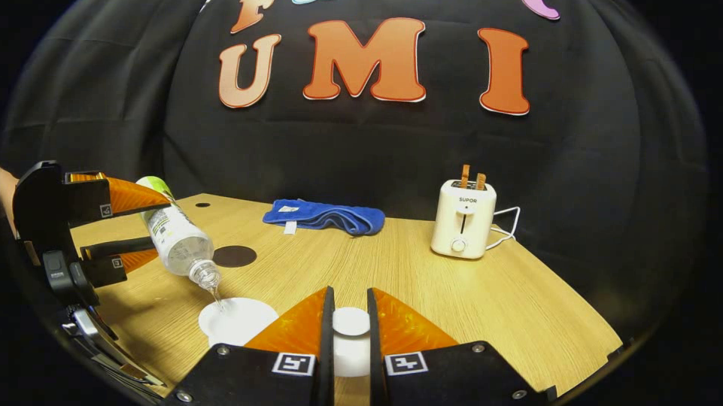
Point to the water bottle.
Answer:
(176, 236)

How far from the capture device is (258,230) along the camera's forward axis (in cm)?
57.3

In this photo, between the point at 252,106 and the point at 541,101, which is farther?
the point at 252,106

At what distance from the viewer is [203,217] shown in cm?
60.2

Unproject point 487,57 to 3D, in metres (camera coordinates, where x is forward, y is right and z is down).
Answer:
(0.439, 0.335, -0.412)

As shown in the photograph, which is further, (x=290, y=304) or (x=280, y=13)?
(x=280, y=13)

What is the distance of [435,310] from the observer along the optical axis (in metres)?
0.299

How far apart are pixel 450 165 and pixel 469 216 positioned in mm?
217

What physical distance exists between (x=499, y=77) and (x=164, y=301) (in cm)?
85.8

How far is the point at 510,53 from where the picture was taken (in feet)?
1.345

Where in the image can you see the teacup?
[234,319]

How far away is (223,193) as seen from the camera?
80.8 centimetres

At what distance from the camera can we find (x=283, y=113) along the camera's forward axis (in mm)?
654

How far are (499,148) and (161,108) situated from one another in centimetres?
126.5

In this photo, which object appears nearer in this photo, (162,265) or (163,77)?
(162,265)

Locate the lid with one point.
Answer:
(350, 322)

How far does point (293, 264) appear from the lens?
425 millimetres

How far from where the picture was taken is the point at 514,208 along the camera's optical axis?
55.5 cm

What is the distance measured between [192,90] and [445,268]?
1104 millimetres

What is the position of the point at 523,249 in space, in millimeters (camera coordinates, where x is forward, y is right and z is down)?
(466, 386, 135)
